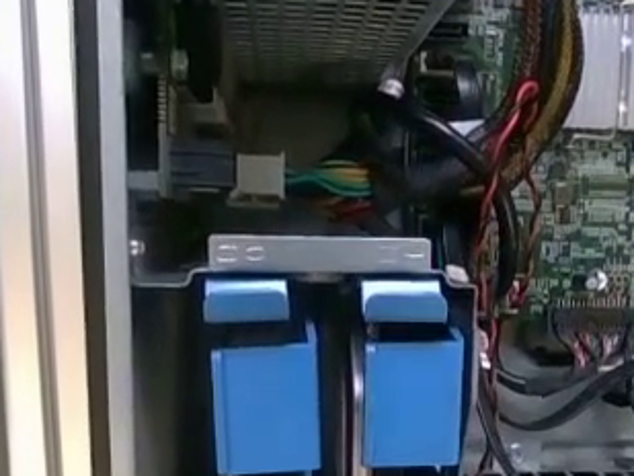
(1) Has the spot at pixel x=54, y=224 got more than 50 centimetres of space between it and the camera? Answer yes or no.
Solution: No.
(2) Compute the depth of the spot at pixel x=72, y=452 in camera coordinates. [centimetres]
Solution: 30.9 centimetres.
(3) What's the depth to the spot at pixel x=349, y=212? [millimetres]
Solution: 242 millimetres.
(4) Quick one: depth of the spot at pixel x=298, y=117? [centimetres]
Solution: 29.2 centimetres.
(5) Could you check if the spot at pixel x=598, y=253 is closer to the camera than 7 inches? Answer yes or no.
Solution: No.
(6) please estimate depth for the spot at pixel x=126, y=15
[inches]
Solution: 6.0 inches.
